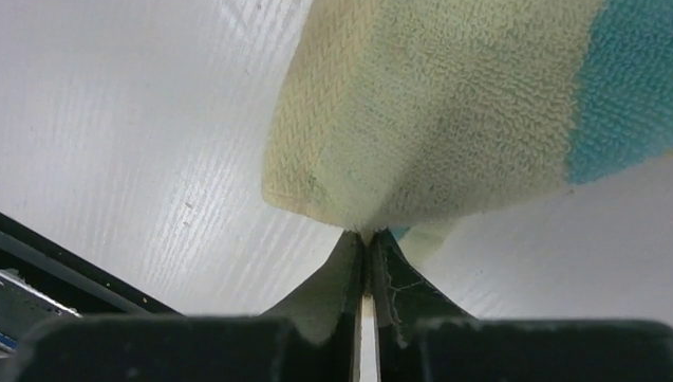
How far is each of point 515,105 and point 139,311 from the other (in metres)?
0.216

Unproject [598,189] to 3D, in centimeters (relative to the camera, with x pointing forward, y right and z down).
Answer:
(13.4, 8.0, 0.0)

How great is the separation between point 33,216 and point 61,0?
111 mm

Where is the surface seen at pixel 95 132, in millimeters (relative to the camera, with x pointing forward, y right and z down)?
(180, -91, -22)

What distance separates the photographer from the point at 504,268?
159 millimetres

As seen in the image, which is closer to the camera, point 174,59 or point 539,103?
point 539,103

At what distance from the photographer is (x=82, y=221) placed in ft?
0.694

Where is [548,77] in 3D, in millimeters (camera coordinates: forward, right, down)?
(94, 46, -24)

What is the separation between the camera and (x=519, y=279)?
6.32 inches

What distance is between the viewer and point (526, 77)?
0.312 feet

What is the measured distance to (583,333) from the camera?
0.033 metres

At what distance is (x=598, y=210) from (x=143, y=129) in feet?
0.523

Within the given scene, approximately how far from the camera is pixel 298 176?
123 millimetres

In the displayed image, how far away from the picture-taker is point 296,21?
13.4 cm

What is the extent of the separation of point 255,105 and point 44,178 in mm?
111

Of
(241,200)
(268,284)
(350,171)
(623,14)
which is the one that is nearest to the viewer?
(623,14)

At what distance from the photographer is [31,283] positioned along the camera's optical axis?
0.825 feet

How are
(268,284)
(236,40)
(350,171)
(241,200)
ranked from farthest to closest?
(268,284) > (241,200) > (236,40) > (350,171)

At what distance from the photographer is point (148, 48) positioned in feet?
0.502

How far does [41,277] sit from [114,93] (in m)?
0.135

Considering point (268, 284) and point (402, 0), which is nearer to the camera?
point (402, 0)

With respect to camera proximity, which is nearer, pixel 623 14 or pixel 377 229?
pixel 623 14

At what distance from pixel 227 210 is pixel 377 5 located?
0.353ft
